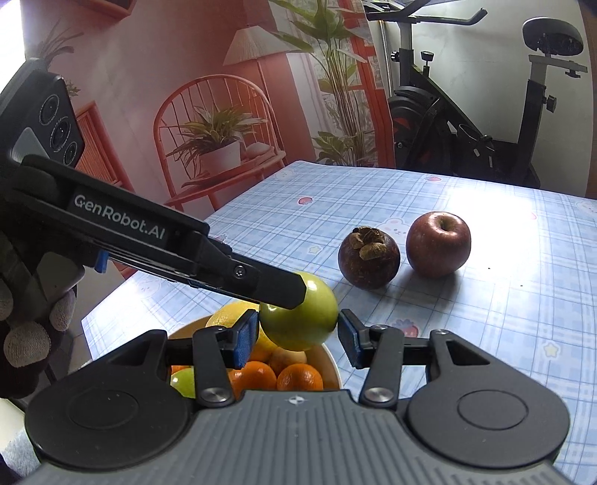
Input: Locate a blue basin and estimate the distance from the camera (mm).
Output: Blue basin not visible
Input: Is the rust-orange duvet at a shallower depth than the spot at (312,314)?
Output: Not in view
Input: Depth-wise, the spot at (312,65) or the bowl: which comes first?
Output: bowl
